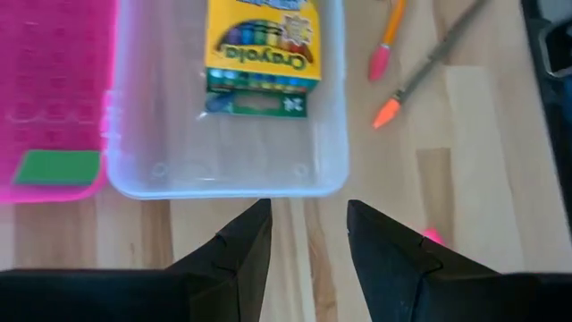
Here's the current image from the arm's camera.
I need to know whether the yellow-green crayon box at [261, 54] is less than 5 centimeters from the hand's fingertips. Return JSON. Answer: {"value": false}
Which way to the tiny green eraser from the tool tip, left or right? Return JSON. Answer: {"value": "left"}
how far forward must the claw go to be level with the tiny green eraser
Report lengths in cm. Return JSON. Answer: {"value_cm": 5.7}
